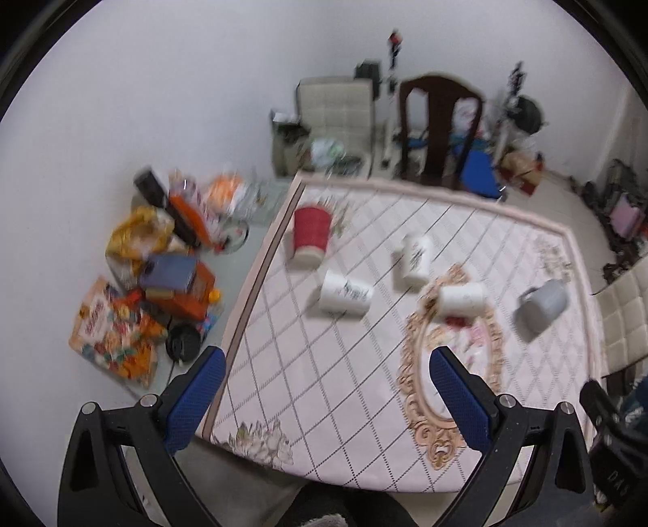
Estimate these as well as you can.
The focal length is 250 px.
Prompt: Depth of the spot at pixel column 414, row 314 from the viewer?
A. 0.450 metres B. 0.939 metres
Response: A

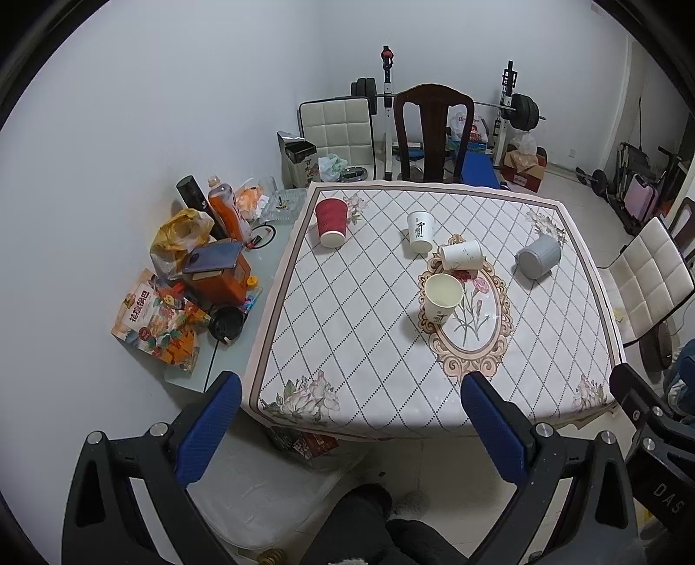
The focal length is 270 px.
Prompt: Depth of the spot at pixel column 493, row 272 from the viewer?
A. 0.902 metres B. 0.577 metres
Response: B

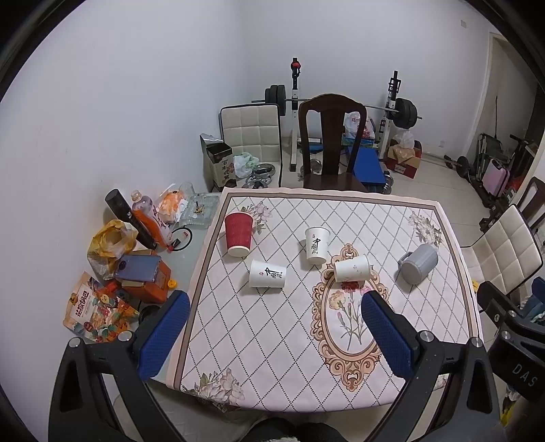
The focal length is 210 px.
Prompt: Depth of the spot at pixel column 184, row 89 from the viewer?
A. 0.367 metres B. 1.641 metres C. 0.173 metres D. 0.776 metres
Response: D

